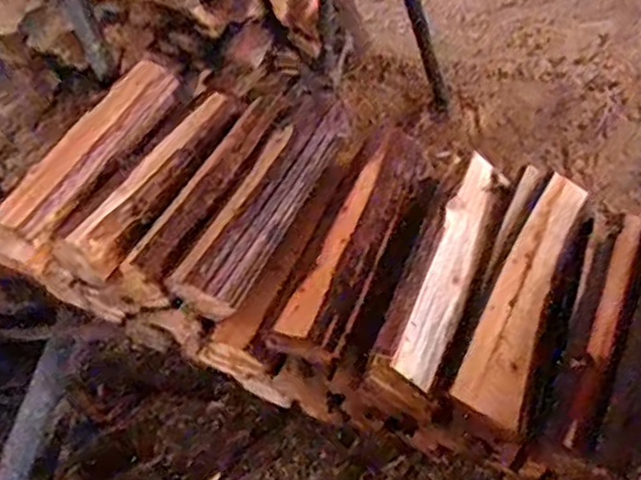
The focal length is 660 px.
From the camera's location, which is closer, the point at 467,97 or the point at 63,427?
the point at 63,427

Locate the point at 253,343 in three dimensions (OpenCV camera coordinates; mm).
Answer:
(-121, 191, 1197)

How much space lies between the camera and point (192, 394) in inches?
61.93

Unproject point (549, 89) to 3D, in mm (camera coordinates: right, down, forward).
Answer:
(767, -500, 2242)

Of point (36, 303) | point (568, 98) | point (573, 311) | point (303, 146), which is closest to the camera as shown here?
point (573, 311)

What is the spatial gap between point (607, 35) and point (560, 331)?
68.86 inches

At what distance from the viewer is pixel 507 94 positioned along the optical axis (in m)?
2.212

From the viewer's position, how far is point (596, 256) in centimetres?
116.4

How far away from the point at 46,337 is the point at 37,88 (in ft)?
3.214

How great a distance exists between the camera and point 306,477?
4.645ft

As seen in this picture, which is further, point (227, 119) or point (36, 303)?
point (36, 303)

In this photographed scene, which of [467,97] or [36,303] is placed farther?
[467,97]

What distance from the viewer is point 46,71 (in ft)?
7.487

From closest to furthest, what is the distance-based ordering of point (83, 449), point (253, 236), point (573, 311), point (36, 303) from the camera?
point (573, 311)
point (253, 236)
point (83, 449)
point (36, 303)

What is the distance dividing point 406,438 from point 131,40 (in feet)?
4.446

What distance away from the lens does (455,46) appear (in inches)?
103.31

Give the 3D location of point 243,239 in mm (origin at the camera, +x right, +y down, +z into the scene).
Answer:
(-140, 0, 1215)

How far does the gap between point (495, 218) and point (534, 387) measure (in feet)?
1.165

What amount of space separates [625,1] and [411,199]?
1687 mm

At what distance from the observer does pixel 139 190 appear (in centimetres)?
134.8

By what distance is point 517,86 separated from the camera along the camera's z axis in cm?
223.3

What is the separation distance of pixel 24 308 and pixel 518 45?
193.6 centimetres

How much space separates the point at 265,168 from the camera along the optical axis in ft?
4.285
